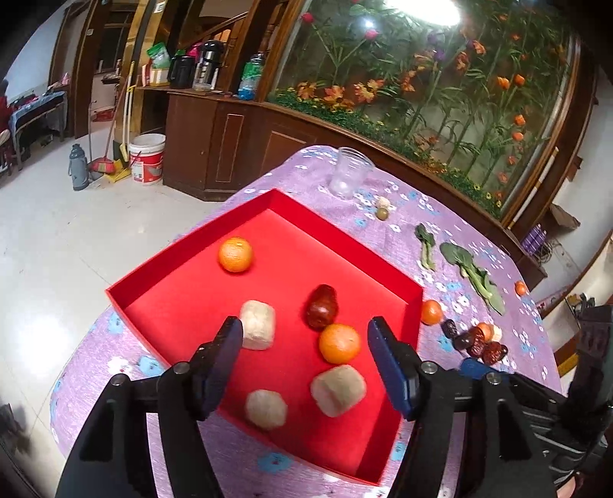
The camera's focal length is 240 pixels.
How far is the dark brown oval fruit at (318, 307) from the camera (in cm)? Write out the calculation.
Real span: about 3.0 cm
Edge pixels: (305, 307), (338, 307)
Apparent span = 338 - 305 = 33 px
Depth = focal length * real span / apparent span = 240 * 3.0 / 33 = 21.8 cm
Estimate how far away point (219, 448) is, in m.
0.11
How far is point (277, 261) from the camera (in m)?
0.25
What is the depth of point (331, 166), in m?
0.55
